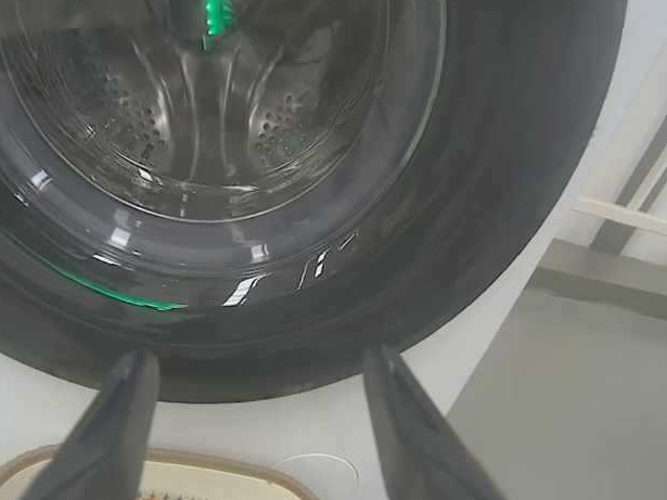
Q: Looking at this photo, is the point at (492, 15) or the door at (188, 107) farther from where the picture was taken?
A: The door at (188, 107) is further away.
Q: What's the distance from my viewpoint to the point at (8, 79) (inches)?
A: Estimated at 13.4 in.
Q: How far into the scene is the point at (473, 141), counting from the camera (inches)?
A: It's roughly 14.3 in from the lens.
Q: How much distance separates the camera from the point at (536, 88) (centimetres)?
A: 34.5 cm.
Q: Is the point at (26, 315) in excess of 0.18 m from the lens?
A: Yes.
